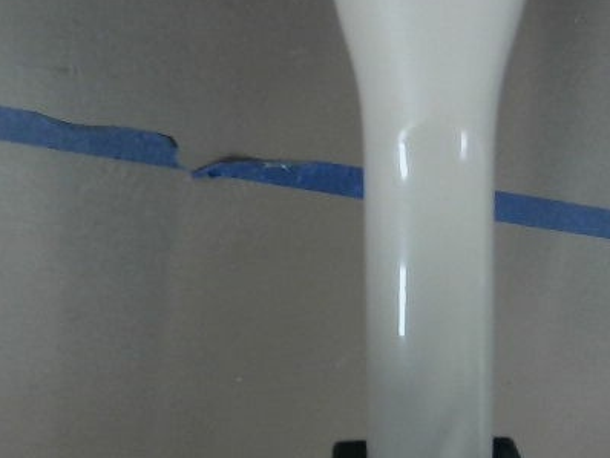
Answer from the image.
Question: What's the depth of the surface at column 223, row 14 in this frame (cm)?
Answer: 19.4 centimetres

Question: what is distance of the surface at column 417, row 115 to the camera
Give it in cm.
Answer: 12.2 centimetres

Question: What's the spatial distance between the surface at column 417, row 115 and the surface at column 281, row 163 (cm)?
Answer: 9.3 centimetres

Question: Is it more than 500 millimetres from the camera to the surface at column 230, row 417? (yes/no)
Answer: no

